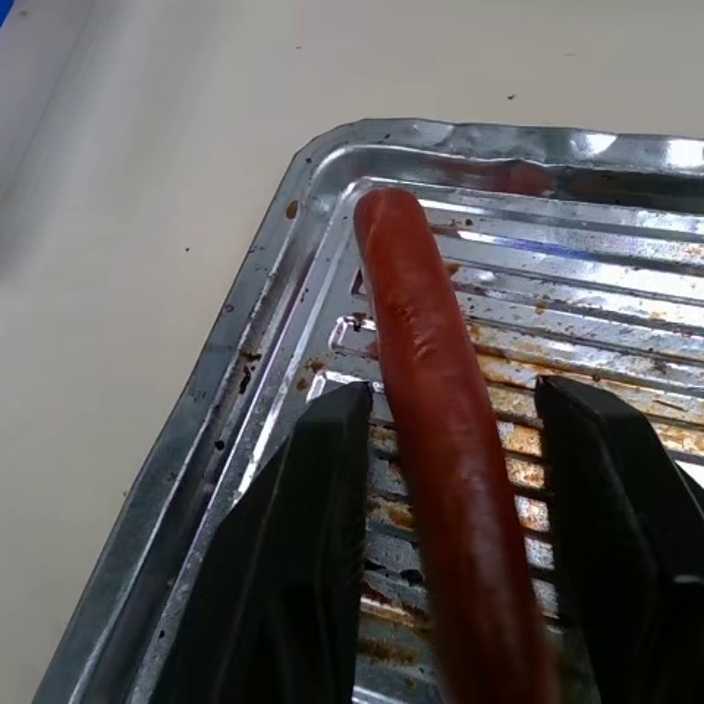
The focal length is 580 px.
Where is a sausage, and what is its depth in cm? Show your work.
Location: (430, 398)
Edge pixels: (400, 459), (498, 439)
Size in the image = sqrt((498 - 400)**2 + (459 - 439)**2) = 100 px
Real size ~ 1.6 cm
Depth = focal length * real size / size in the image = 580 * 1.6 / 100 = 9.3 cm
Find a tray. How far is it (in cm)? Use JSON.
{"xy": [204, 456], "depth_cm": 11.0}
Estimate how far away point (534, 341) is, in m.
0.118
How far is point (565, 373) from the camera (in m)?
0.114
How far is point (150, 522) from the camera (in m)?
0.102
